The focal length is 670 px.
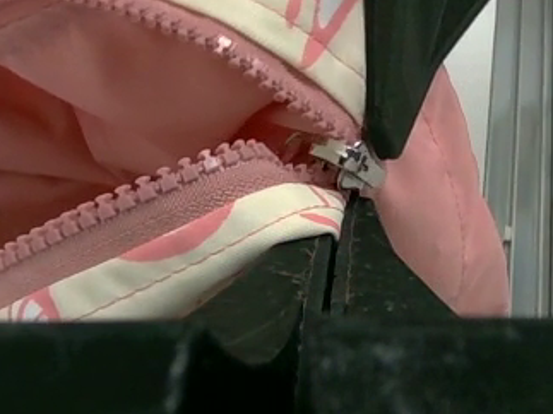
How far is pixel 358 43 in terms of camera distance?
0.14 meters

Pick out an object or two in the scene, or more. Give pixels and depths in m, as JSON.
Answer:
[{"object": "metal slider", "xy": [355, 165], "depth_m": 0.138}]

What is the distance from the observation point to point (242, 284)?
0.323 feet

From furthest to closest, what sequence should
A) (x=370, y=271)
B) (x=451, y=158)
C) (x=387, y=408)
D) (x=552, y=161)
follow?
(x=552, y=161), (x=451, y=158), (x=370, y=271), (x=387, y=408)

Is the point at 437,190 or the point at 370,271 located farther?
the point at 437,190

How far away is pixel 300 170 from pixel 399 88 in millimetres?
29

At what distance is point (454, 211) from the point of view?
0.17 m

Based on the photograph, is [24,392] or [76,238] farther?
[76,238]

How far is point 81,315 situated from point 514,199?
1.591ft

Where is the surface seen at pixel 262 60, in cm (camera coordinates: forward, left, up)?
(12.9, 0.2, 2.8)

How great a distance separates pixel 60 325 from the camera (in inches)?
1.52

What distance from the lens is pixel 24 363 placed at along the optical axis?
0.04 metres

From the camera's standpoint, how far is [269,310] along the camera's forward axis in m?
0.09

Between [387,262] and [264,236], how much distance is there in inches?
0.86

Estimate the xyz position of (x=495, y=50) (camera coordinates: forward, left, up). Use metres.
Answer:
(0.590, -0.203, 0.144)

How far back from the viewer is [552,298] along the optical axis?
0.52 meters

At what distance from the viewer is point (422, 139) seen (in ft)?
0.53
